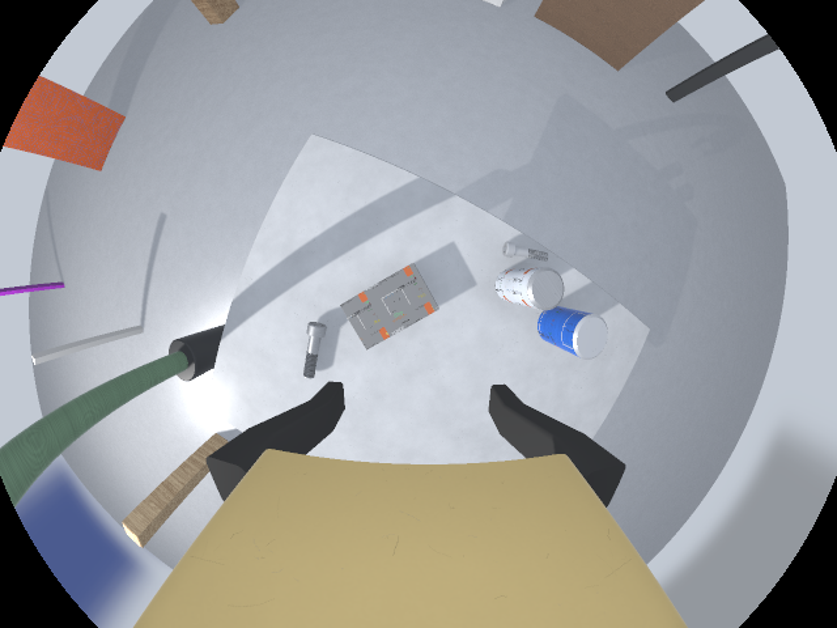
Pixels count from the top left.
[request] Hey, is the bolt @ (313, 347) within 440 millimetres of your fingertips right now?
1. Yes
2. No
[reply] 1
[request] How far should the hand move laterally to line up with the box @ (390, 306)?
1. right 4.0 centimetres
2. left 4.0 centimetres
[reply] 2
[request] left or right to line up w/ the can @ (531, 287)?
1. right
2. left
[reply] 1
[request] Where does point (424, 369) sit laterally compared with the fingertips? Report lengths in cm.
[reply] Right 1.0 centimetres
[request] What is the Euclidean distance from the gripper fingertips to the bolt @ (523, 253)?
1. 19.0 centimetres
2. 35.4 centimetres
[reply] 2
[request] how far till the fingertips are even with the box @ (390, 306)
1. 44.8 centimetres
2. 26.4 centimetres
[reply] 2
